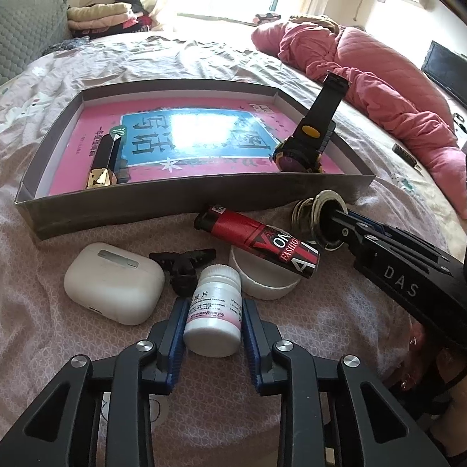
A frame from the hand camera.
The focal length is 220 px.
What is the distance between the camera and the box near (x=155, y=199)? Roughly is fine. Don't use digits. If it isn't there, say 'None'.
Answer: thirteen centimetres
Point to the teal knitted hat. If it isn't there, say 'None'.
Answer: None
